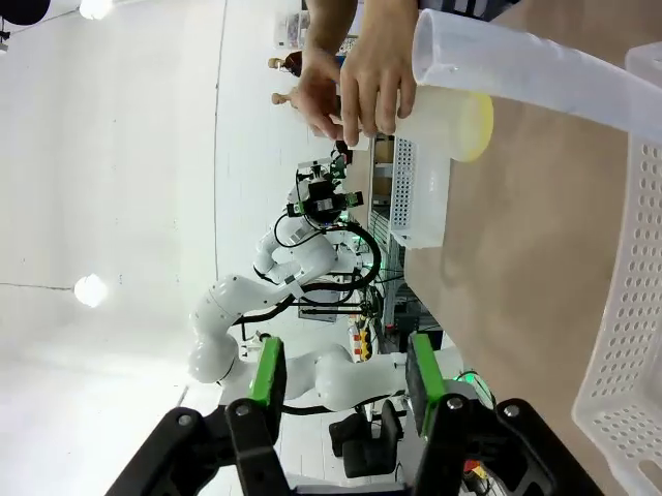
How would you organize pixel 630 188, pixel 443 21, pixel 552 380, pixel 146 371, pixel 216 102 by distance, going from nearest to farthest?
pixel 443 21 < pixel 630 188 < pixel 552 380 < pixel 146 371 < pixel 216 102

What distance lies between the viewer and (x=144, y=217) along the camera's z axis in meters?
3.882

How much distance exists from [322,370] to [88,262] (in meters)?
4.121

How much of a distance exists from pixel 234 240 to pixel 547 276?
4.016 metres

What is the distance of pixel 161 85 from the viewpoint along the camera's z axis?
3557 mm

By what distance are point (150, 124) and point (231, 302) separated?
3.632 m

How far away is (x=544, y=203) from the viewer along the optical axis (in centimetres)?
41.5

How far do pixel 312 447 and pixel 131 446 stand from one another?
1518mm

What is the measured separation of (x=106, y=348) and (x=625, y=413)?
175.98 inches

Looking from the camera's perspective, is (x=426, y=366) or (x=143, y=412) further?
(x=143, y=412)

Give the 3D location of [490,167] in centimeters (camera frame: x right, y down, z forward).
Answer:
(25.5, -13.7, 56.0)

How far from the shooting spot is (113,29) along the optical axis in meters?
3.224

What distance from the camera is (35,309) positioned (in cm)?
364.8

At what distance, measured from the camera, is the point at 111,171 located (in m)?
3.662

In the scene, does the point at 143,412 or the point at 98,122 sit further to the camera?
the point at 98,122

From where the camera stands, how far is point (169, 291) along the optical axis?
4157mm

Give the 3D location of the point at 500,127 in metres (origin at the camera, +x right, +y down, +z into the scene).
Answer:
(0.259, -0.194, 0.521)

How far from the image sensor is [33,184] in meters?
3.377

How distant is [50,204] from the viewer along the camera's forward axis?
3.520 m

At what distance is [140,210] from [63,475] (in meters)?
2.909

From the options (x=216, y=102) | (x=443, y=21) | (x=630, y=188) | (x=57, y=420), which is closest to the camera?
(x=443, y=21)

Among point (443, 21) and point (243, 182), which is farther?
point (243, 182)

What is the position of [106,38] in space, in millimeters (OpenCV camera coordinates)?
(-2617, -2464, 3237)
